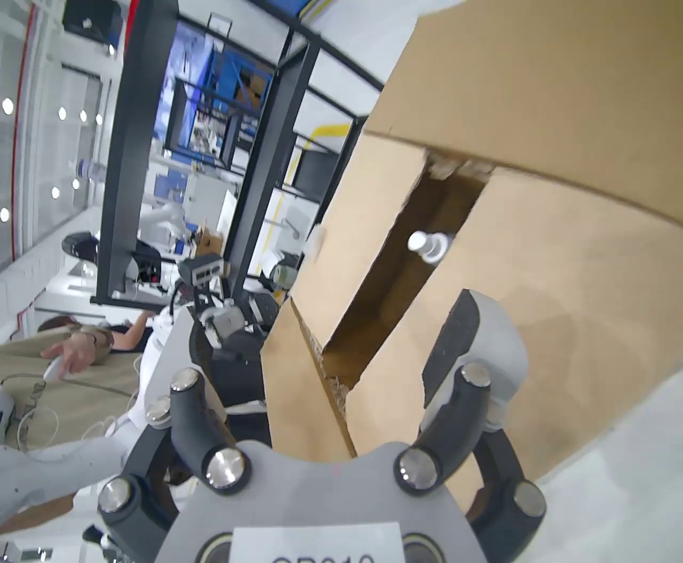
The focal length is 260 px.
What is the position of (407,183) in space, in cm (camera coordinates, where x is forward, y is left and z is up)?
(22.1, -6.4, 8.1)

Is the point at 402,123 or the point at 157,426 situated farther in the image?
the point at 402,123

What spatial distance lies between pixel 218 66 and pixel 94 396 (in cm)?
277.6

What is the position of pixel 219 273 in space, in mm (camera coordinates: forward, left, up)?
(437, 194, 4)

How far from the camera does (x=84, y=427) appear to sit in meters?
0.540

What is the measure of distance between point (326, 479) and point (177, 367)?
60mm

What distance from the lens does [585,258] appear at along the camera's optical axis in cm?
11.1

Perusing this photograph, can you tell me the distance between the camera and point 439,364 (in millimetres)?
86

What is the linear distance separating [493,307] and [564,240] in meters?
0.075

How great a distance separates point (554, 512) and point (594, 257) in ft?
0.842

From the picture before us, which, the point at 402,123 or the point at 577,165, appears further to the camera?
the point at 402,123

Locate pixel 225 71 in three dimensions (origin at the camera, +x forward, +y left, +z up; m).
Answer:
(2.254, 0.988, 1.889)

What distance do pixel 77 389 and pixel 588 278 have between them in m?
0.960

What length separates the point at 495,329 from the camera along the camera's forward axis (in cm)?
7.9

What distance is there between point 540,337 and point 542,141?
0.351 ft

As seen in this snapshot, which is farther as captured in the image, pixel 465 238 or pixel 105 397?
pixel 105 397

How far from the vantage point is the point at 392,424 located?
0.190 m

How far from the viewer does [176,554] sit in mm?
43

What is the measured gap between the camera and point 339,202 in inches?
12.50

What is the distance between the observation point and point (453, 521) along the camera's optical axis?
0.049 meters

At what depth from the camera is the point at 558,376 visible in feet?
0.372

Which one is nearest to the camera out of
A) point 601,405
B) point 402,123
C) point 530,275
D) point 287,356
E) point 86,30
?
point 601,405

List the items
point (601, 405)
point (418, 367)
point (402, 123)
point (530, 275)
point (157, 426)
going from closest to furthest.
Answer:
point (157, 426) < point (601, 405) < point (530, 275) < point (418, 367) < point (402, 123)
